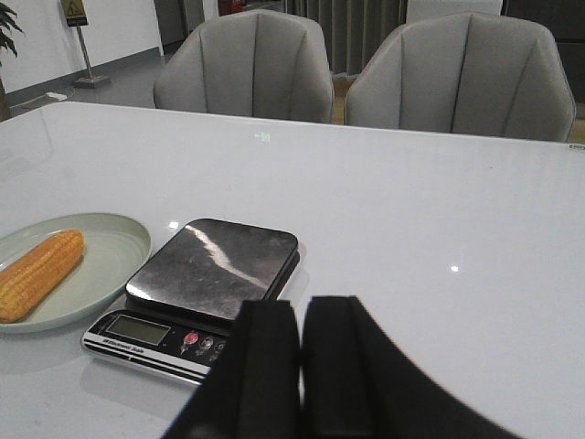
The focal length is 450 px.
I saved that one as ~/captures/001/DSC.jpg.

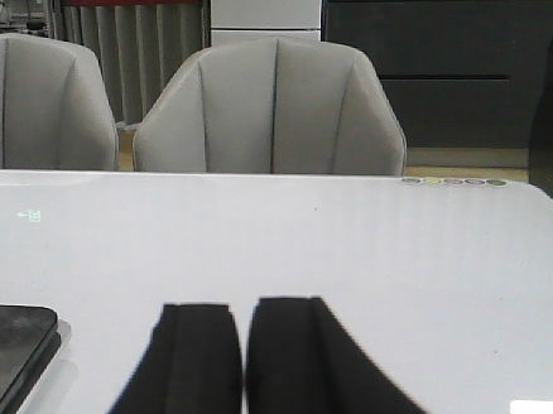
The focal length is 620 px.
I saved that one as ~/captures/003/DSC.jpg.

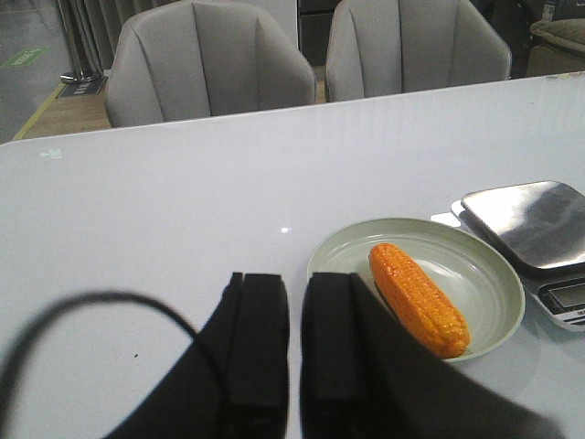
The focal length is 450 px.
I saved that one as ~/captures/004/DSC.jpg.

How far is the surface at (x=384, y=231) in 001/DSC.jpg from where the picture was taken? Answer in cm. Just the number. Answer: 56.0
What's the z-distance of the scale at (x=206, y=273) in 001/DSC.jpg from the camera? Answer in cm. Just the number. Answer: 43.8
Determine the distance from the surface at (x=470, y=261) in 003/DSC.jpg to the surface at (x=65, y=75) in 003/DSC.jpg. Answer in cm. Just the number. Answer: 83.1
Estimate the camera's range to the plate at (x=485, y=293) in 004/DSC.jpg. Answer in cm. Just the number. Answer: 43.2
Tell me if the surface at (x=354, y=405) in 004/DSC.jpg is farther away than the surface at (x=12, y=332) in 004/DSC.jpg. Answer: No
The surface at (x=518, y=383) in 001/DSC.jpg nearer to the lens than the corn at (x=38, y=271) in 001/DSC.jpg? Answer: Yes
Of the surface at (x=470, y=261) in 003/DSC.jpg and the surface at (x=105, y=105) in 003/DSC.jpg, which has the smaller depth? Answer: surface at (x=470, y=261) in 003/DSC.jpg
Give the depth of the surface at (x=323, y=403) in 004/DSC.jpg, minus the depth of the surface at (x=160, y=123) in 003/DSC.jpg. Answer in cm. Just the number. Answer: -103.2
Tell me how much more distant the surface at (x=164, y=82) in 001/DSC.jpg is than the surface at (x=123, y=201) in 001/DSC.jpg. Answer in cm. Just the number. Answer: 53.9
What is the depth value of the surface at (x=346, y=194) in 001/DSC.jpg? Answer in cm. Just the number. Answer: 64.5
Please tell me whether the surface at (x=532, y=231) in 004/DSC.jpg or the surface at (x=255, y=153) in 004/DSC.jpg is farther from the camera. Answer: surface at (x=255, y=153) in 004/DSC.jpg
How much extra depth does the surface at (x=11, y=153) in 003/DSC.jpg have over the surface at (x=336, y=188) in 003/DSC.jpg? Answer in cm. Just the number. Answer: 34.8
